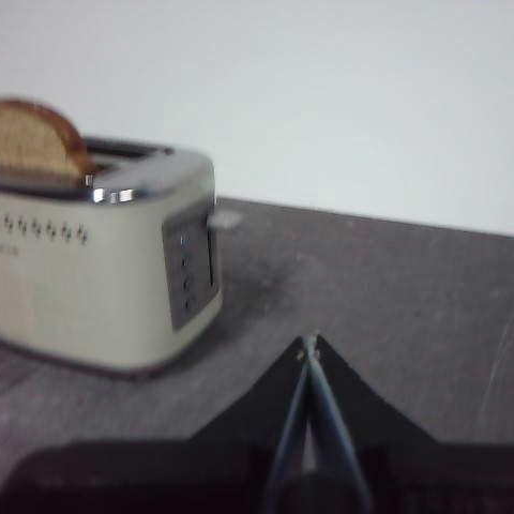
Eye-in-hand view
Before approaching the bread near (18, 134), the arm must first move 9 inches left and 1 inch up.
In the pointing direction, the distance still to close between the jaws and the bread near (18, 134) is 11 inches.
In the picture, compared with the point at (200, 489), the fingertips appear higher.
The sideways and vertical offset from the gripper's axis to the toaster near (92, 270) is 7 inches left and 3 inches down.
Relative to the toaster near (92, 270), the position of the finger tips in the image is lower.
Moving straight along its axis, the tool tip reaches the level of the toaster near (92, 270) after 9 inches.
